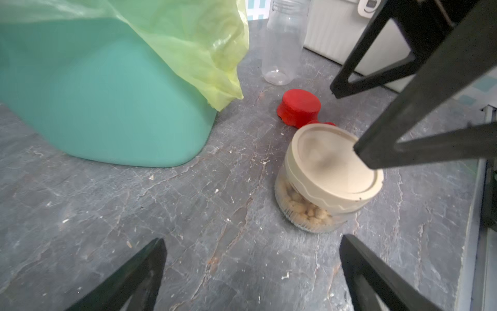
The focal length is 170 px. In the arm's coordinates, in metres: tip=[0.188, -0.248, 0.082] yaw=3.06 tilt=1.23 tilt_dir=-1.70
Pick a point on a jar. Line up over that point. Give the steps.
Jar: pixel (327, 184)
Going straight down, the gripper lands at: (239, 276)
Offset right in the picture: about 0.058 m
Offset up in the picture: about 0.044 m
Picture right, in the arm's axes = (cos(yaw), sin(yaw)) = (cos(3.06), sin(3.06)) = (-0.997, 0.082)
Picture up, in the arm's axes = (-sin(yaw), cos(yaw)) = (-0.082, -0.997)
Move = offset right * picture right + offset up * picture up = 0.058 * (-0.997, 0.082) + 0.044 * (-0.082, -0.997) = (-0.061, -0.039) m
Target = tip + move = (0.188, -0.248) + (-0.061, -0.039) = (0.127, -0.287) m
Distance to move = sqrt((-0.061)^2 + (-0.039)^2) = 0.072 m
Lined up to begin with (within 0.02 m)? 0.072 >= 0.02, so no
